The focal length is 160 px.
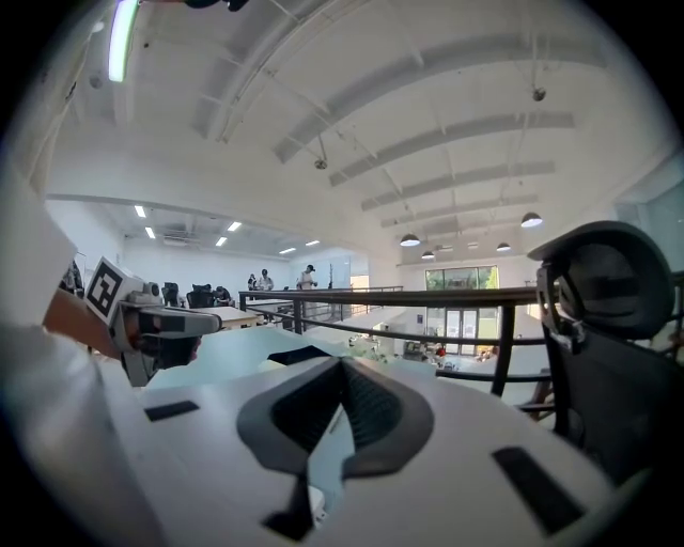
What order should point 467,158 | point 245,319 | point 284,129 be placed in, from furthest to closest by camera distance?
1. point 467,158
2. point 284,129
3. point 245,319

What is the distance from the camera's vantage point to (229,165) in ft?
6.58

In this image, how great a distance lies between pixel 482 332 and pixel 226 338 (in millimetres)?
7500

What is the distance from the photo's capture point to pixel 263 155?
7.997 ft

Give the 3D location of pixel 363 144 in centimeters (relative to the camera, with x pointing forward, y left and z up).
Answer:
(267.5, -38.3, 258.9)

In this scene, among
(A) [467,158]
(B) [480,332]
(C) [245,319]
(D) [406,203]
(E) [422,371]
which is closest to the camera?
(E) [422,371]

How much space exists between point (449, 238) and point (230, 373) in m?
6.75

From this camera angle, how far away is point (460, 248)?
5.15 metres

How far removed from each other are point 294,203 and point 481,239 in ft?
20.23

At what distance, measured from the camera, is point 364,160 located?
122.91 inches

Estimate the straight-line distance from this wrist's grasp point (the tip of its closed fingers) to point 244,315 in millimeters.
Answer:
1938

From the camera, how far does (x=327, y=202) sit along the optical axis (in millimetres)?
3805

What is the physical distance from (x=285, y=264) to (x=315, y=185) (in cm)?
346.6

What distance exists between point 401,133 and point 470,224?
4.11m

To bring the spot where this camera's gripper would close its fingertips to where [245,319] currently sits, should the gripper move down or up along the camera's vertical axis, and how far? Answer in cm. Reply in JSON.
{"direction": "down", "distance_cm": 41.4}

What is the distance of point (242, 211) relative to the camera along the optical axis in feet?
7.46

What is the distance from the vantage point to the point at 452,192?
369.3cm

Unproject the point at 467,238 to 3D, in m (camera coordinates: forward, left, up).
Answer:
(4.983, -4.477, 1.337)

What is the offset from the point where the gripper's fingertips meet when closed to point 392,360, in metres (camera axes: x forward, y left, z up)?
(0.354, -0.158, -0.213)

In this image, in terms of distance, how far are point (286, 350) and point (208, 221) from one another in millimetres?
5939

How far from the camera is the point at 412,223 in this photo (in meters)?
5.54

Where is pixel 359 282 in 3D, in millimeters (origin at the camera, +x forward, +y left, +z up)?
(5235, -492, -235)

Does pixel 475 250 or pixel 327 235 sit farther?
pixel 475 250

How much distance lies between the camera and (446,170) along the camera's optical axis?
122.70 inches

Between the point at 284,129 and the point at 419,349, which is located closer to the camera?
the point at 284,129

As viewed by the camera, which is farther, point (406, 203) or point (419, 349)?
point (419, 349)

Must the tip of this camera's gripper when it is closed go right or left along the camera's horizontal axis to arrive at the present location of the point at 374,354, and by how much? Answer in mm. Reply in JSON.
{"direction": "right", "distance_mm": 101}
